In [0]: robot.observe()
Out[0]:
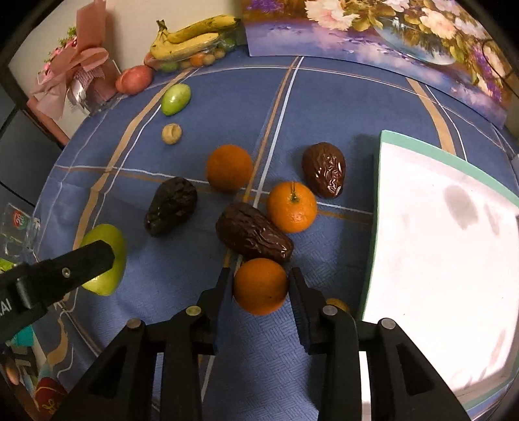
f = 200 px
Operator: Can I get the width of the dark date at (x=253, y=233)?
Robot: A gripper closing on the dark date at (x=253, y=233) needs an opening of about 3.0 centimeters.
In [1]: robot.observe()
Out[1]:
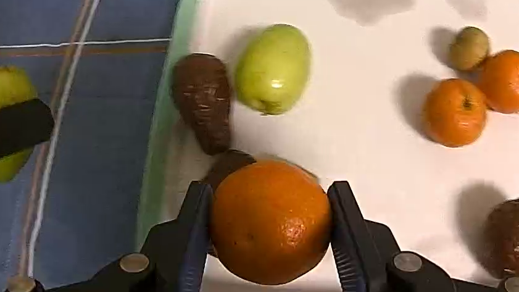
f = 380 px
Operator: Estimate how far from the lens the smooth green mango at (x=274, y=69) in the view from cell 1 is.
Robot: The smooth green mango at (x=274, y=69) in the view from cell 1 is at a depth of 18.4 centimeters.
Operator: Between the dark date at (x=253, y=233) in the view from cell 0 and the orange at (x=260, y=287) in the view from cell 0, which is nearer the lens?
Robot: Of the orange at (x=260, y=287) in the view from cell 0 and the dark date at (x=253, y=233) in the view from cell 0, the shallower in depth is the orange.
